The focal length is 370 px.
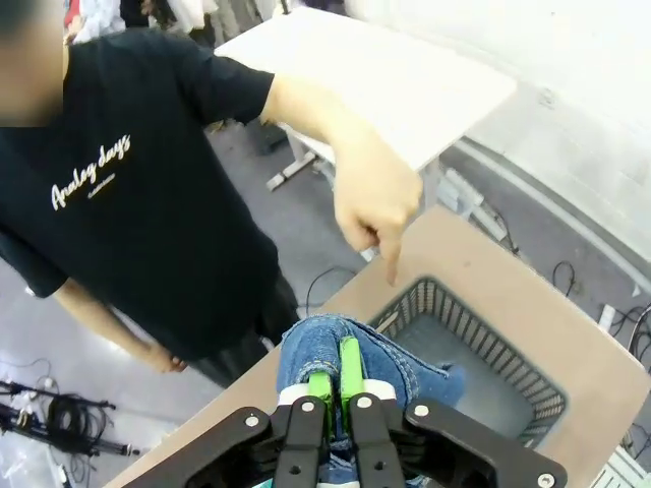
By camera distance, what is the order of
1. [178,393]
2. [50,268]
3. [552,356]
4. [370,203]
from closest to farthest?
1. [370,203]
2. [50,268]
3. [552,356]
4. [178,393]

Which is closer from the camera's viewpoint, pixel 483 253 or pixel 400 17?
pixel 483 253

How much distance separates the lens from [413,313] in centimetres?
61.1

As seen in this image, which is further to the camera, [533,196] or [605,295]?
[533,196]

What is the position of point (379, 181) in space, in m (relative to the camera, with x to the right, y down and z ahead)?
(0.059, -0.067, 0.379)

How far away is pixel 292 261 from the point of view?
71.73 inches

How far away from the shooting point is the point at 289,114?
0.49m

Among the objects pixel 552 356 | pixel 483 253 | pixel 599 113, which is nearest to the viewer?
pixel 552 356

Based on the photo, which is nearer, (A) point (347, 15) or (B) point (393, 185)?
(B) point (393, 185)

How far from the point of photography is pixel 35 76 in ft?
0.92

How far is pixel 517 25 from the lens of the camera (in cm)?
118.6

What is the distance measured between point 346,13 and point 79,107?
214.0cm

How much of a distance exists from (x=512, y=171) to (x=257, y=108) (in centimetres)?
169.5

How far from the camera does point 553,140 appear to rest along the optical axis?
1.44 m

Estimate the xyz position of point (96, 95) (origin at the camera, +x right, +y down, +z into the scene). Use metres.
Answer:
(-0.288, -0.190, 0.376)

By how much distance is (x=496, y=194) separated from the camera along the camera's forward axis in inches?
69.40

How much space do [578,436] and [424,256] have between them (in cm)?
44.9

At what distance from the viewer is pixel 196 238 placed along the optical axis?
1.908 feet

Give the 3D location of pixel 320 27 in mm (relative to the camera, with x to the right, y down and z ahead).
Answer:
(-12, -893, 1331)

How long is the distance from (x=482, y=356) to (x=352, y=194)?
1.237 feet

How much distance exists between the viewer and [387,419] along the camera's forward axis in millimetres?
97

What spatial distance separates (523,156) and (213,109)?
169.9cm

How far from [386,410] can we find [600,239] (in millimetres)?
1902
